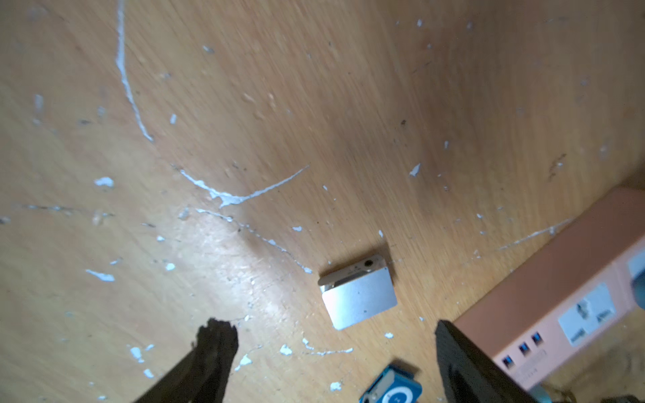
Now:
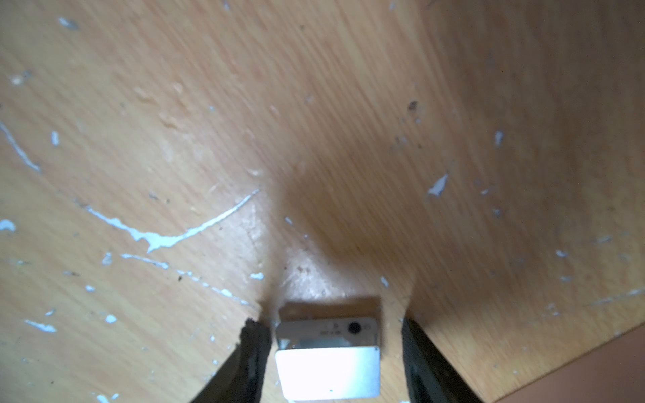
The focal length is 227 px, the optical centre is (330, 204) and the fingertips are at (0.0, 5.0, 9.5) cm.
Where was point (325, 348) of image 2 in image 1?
[354, 279]
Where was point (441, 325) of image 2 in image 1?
[414, 267]
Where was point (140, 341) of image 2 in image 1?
[190, 287]
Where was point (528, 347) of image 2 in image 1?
[464, 282]
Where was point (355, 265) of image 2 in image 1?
[364, 221]
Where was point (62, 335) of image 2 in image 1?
[119, 284]
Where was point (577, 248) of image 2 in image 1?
[487, 213]
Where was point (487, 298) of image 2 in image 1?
[441, 246]
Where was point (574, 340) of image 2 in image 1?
[489, 276]
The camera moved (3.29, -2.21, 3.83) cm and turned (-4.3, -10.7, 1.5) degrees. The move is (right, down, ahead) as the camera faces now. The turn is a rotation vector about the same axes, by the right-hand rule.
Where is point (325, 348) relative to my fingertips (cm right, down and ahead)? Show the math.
Match in image 1: (354, 279)
Lens distortion: small
Corrected for the turn = (354, 279) rotated by (4.3, 10.7, -1.5) degrees = (399, 262)
Parallax in y = 262 − 348 = -86 px
Pixels from centre = 262 − 204 = 58 px
Depth = (focal length × move down − pixels from centre × move ahead) ÷ parallax = (227 × (-2.21) − 58 × 3.83) ÷ (-86) = (-501.67 − 222.14) ÷ (-86) = -723.81 ÷ (-86) = 8.4 cm
Right of the camera ≈ -0.2 cm
Down from the camera ≈ 5.0 cm
Offset = (right, down, depth) − fingertips = (-0.2, 5.0, 8.4) − (0.0, 5.0, 9.5) = (-0.2, 0.0, -1.1) cm
Between the fingers? yes
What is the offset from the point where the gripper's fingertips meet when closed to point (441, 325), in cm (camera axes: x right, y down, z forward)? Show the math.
Match in image 1: (414, 267)
Lens distortion: small
Corrected for the turn = (414, 267) rotated by (4.3, 10.7, -1.5) degrees = (466, 251)
Parallax in y = 251 − 325 = -74 px
Pixels from centre = 251 − 204 = 47 px
Depth = (focal length × move down − pixels from centre × move ahead) ÷ parallax = (227 × (-2.21) − 47 × 3.83) ÷ (-74) = (-501.67 − 180.01) ÷ (-74) = -681.68 ÷ (-74) = 9.2 cm
Right of the camera ≈ 4.5 cm
Down from the camera ≈ 4.6 cm
Offset = (right, down, depth) − fingertips = (4.5, 4.6, 9.2) − (0.0, 5.0, 9.5) = (4.5, -0.4, -0.3) cm
Between the fingers? maybe
